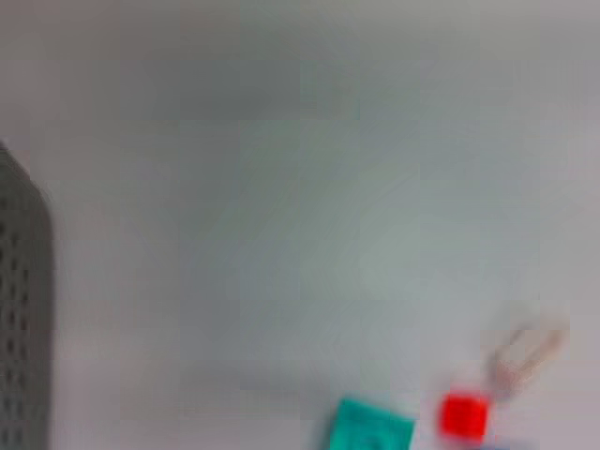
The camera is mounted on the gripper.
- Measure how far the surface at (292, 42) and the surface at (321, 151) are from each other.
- 2.4 inches.
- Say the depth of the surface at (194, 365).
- 9.6 inches.
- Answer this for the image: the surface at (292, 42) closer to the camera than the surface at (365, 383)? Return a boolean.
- False
